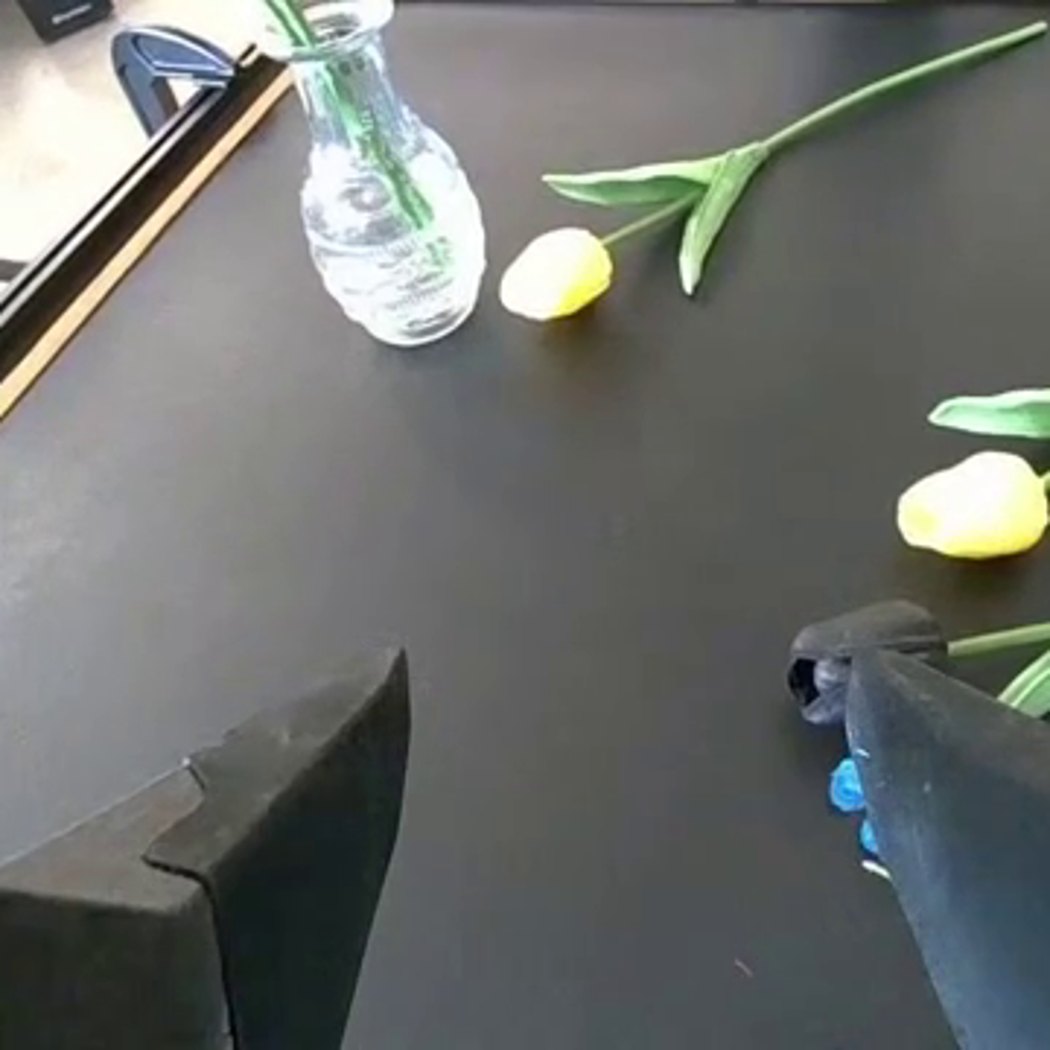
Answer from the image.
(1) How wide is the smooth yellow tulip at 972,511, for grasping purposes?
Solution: In reality, the smooth yellow tulip at 972,511 is 4.4 centimetres wide.
